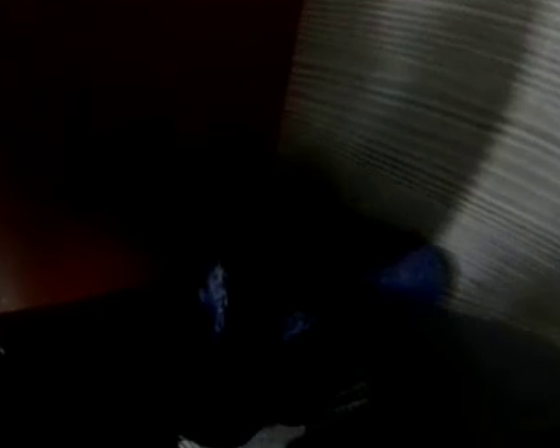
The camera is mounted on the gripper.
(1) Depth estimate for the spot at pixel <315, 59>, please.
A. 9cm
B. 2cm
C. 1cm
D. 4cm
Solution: A
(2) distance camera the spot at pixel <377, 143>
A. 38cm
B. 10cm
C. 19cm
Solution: B
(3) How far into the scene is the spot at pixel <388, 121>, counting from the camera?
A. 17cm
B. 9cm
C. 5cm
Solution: B
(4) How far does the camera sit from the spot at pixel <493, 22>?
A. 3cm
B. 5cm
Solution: B
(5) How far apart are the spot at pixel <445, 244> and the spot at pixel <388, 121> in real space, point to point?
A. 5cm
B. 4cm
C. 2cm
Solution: A
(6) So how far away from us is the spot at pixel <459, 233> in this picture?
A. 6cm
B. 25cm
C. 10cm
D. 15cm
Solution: C
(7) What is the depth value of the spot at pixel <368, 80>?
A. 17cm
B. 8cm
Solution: B
